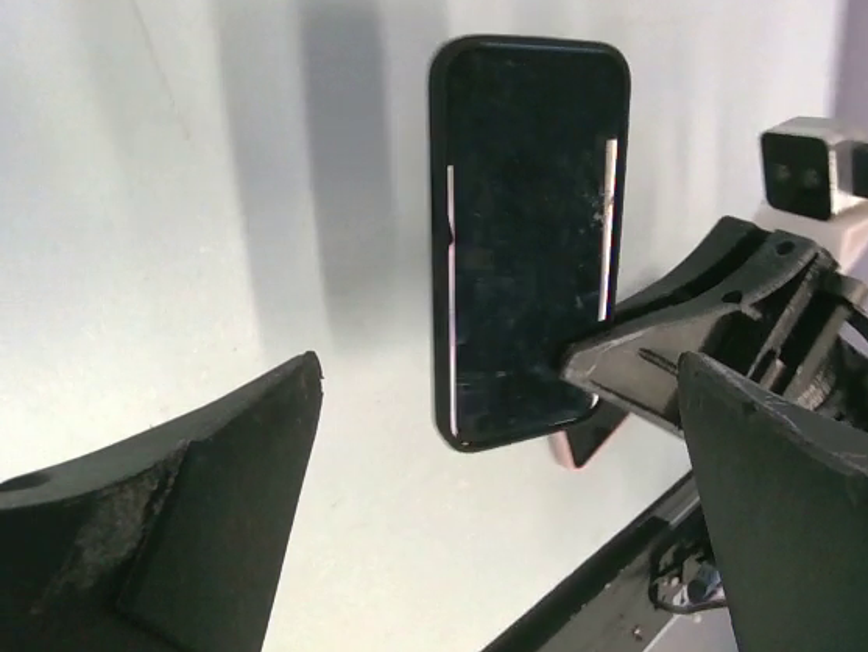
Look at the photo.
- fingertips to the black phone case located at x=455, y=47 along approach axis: 99 mm.
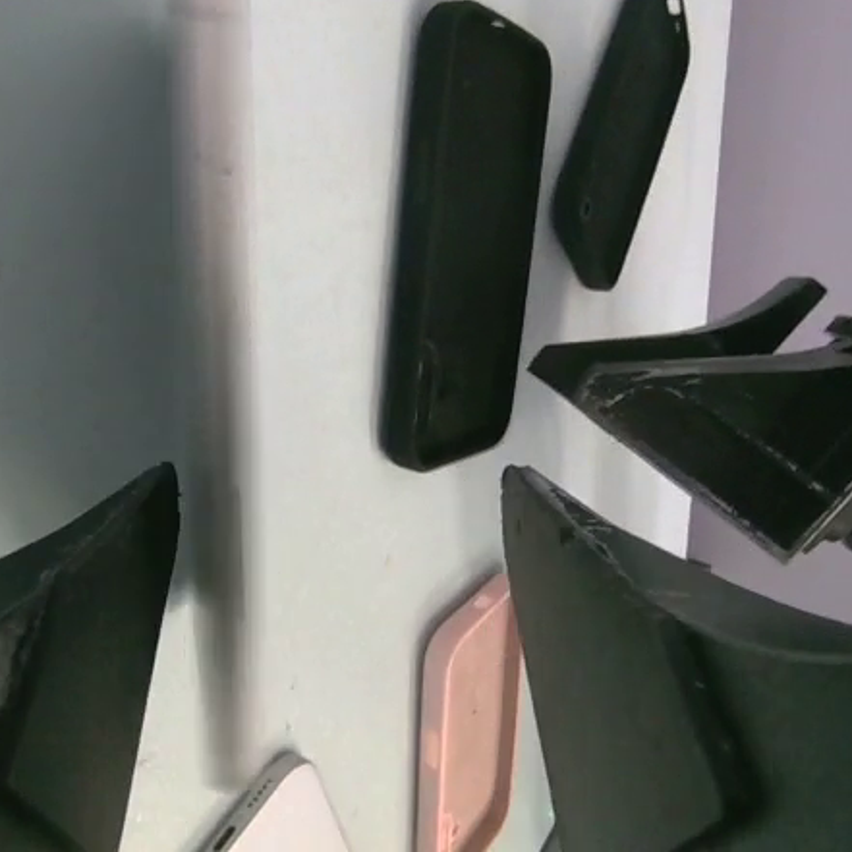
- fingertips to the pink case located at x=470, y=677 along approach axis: 35 mm.
